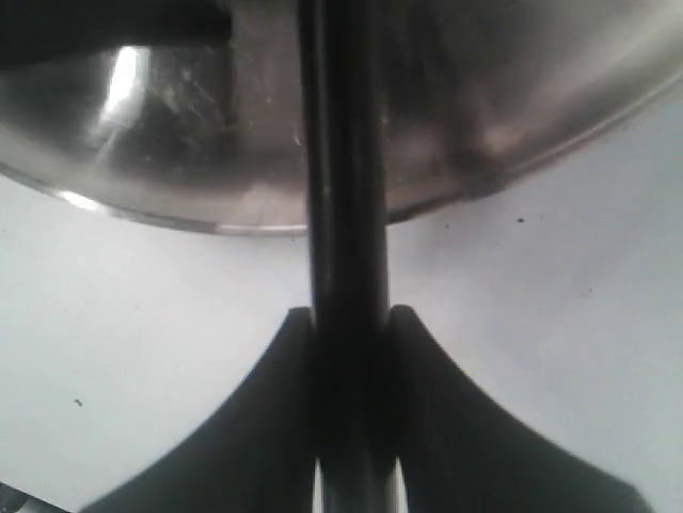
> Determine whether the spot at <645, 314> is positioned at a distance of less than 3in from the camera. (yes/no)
No.
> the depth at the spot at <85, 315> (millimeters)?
178mm.
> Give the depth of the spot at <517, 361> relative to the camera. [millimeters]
155mm.
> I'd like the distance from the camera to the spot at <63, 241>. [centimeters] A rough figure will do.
17cm.
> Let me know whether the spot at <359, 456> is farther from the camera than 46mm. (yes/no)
Yes.
